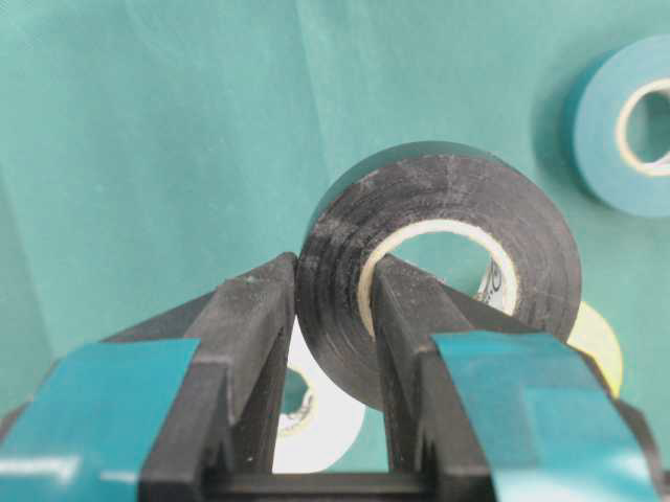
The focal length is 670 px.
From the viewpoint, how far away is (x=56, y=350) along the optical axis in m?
0.304

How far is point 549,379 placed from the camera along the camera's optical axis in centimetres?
7.7

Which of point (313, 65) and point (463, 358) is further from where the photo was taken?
point (313, 65)

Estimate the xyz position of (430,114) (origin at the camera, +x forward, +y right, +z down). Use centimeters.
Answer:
(28.3, 4.5, -5.6)

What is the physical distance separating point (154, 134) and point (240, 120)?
37 mm

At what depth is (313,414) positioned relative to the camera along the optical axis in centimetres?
29.2

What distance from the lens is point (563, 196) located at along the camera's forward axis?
29.0 cm

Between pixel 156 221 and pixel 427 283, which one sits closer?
pixel 427 283

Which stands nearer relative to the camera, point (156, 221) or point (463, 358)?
point (463, 358)

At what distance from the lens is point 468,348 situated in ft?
0.281

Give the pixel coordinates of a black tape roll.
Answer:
(440, 272)

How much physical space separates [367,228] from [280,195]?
0.153m

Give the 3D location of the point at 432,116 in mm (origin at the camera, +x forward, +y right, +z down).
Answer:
(283, 46, -55)

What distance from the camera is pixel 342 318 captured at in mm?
148

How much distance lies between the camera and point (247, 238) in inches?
11.58

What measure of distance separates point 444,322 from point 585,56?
218 mm

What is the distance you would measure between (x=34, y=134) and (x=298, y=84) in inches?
4.56

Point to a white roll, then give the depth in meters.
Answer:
(314, 408), 0.291 meters

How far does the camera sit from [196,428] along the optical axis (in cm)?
7.3
